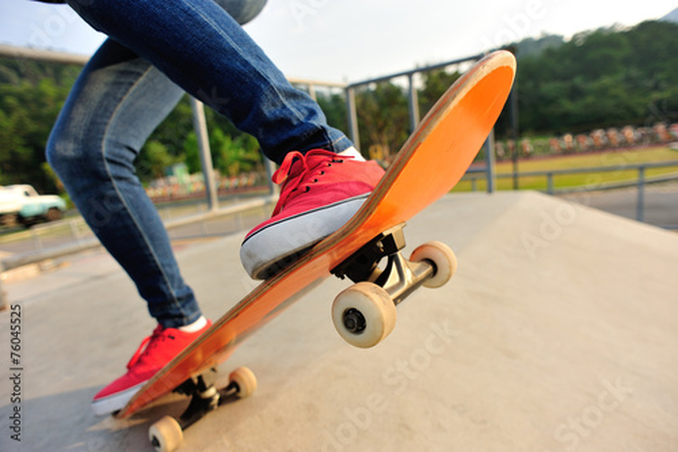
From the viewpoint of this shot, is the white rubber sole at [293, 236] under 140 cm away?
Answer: yep
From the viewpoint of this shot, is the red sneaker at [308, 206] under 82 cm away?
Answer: yep
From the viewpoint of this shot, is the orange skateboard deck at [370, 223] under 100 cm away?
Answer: yep
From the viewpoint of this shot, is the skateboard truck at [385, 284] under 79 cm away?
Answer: yep
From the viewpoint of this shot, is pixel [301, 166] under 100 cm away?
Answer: yep
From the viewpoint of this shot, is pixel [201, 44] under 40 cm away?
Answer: nope
